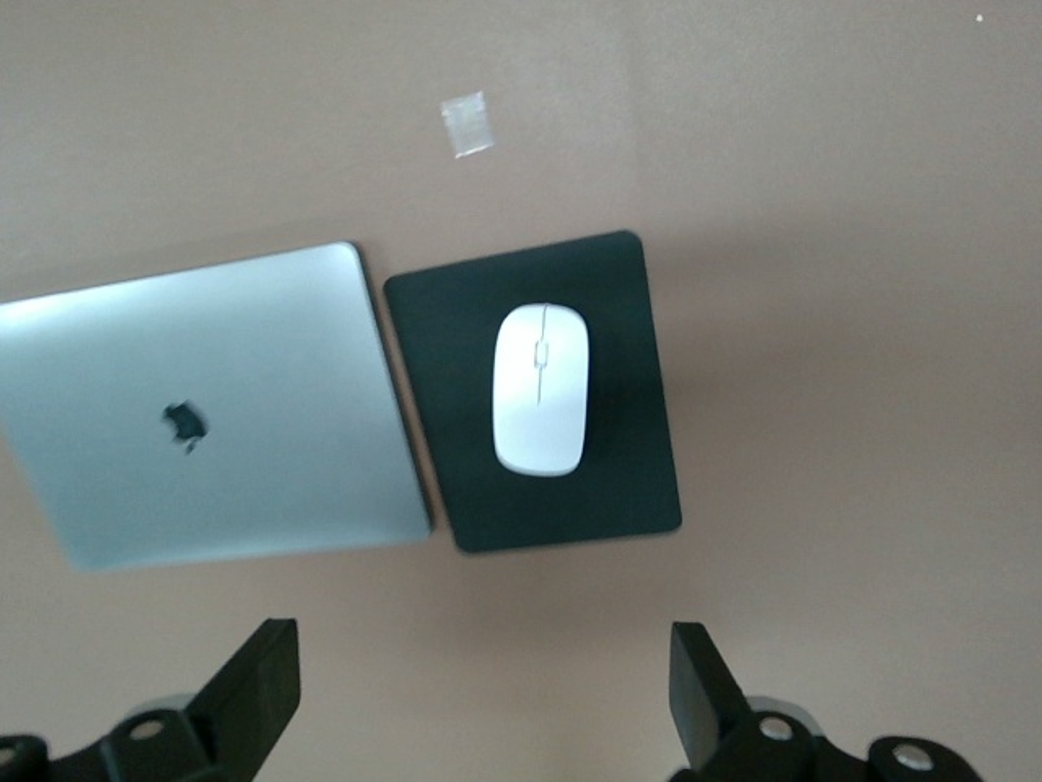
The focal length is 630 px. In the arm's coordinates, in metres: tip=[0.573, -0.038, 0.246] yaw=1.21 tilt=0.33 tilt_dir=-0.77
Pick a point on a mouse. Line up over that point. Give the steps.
Mouse: pixel (541, 370)
Going straight down, the gripper lands at: (560, 351)
Gap right in the image ≈ -0.011 m
Gap up in the image ≈ -0.011 m
Image right, in the arm's axes = (cos(yaw), sin(yaw)) = (cos(1.21), sin(1.21)) = (0.353, 0.936)
Image up, in the arm's axes = (-sin(yaw), cos(yaw)) = (-0.936, 0.353)
Move = gap right × image right + gap up × image up = -0.011 × (0.353, 0.936) + (-0.011) × (-0.936, 0.353) = (0.006, -0.014) m
New position = tip + move = (0.573, -0.038) + (0.006, -0.014) = (0.579, -0.052) m
Length of the move = √(0.006² + (-0.014)²) = 0.015 m
Lined up before moving (within 0.02 m)? 0.015 < 0.02, so yes
